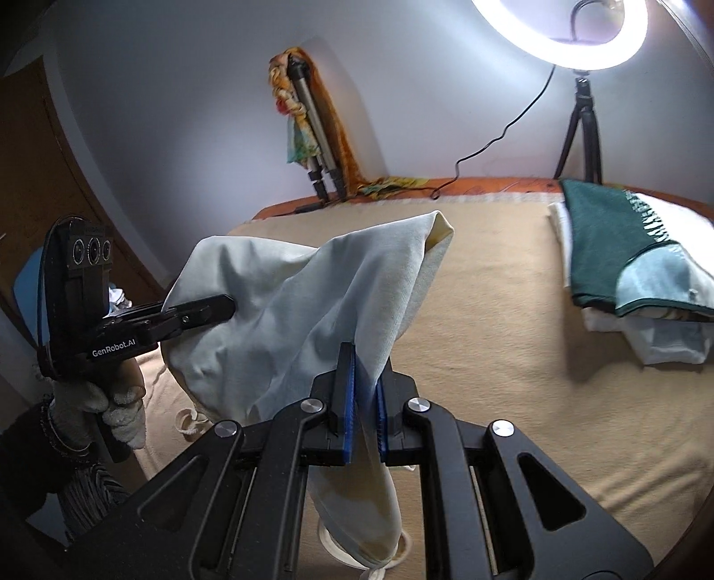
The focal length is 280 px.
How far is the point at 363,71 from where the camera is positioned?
0.373m

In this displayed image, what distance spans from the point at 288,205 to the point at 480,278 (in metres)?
0.548

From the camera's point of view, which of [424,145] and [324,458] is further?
[424,145]

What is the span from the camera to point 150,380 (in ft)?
1.177

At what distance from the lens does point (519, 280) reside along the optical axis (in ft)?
0.972

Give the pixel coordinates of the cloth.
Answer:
(295, 308)

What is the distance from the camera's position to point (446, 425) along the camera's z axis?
67 mm

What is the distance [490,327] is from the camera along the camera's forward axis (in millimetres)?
274

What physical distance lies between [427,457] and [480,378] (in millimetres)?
214

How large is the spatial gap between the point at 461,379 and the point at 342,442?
0.216m

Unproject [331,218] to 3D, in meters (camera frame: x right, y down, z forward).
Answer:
(-0.046, -0.133, 0.485)

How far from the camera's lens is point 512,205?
38.0 centimetres

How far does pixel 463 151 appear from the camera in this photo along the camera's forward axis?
446 millimetres

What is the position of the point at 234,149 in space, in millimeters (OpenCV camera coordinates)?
(-305, -357, 576)

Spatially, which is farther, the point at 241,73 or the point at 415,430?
the point at 241,73

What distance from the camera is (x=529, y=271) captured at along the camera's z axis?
30.0 cm

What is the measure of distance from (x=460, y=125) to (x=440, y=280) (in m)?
0.306

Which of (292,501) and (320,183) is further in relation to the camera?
(320,183)
